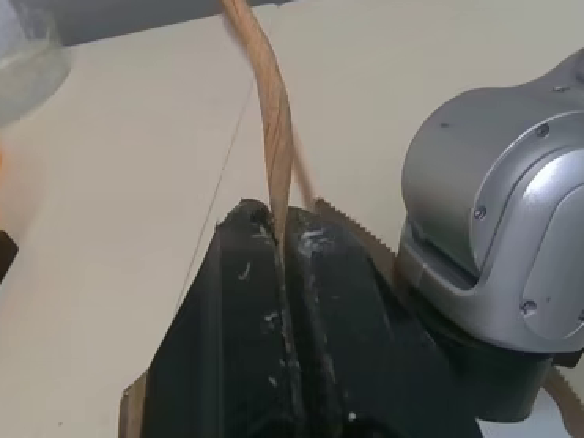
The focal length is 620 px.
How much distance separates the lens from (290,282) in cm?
7.5

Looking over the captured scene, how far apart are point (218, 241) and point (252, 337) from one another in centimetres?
1.9

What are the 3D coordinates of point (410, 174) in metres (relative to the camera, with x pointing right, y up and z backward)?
(0.036, 0.014, -0.201)

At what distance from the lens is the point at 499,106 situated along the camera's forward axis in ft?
0.611

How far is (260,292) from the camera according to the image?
7.0 centimetres

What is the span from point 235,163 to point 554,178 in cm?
35.0

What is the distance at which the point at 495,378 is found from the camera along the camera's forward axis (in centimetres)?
18.9

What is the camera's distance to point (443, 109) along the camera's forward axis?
201 millimetres

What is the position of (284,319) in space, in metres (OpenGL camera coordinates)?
(-0.001, -0.011, -0.068)

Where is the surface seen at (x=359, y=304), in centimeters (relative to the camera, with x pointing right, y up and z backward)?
(0.7, -0.9, -6.9)

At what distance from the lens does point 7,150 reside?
0.616m

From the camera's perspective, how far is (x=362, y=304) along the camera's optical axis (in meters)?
0.069

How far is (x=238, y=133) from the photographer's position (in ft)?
1.727

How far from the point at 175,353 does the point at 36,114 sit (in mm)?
662

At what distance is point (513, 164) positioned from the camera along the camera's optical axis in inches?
6.64
